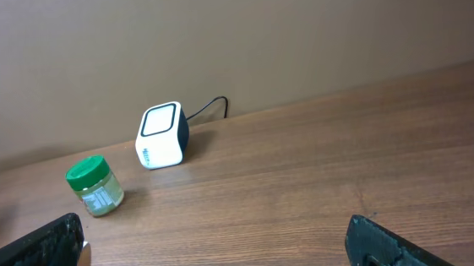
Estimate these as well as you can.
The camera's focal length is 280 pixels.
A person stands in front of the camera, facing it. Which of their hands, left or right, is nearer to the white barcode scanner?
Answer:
Right.
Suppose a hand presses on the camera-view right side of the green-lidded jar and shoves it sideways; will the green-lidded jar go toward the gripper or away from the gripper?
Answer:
Away from the gripper.
